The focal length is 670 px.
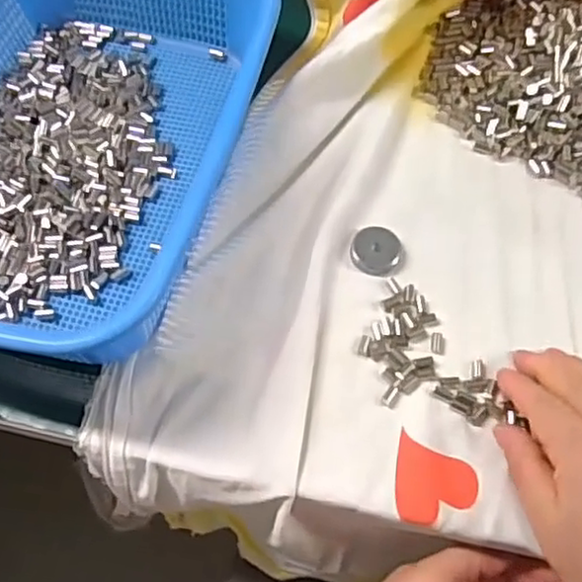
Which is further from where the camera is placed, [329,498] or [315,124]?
[315,124]

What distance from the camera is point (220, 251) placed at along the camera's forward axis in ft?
1.308

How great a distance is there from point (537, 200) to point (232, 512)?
0.932 feet

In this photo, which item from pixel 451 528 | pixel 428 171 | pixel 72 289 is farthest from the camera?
pixel 428 171

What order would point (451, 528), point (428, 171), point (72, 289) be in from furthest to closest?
point (428, 171), point (72, 289), point (451, 528)

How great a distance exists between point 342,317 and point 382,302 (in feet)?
0.085

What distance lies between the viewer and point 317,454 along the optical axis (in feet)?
1.177

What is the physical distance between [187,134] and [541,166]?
230 millimetres

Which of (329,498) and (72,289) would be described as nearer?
(329,498)

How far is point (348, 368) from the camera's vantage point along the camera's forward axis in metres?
0.380

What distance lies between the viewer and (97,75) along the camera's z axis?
0.459 m

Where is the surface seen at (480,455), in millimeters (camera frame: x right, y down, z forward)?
(98, 86, 360)

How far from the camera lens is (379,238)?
16.08 inches

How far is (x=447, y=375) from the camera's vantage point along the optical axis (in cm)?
37.9

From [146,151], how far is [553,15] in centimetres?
29.5

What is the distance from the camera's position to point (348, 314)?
1.292 feet

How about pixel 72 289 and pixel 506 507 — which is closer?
pixel 506 507

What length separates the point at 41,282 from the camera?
389 mm

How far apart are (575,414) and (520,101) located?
0.219m

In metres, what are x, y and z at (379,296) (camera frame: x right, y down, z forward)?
(0.051, 0.004, 0.400)

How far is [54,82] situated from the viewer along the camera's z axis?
454 mm

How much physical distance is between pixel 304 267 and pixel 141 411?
0.125 meters

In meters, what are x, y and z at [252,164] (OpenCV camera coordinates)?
(-0.024, -0.077, 0.408)
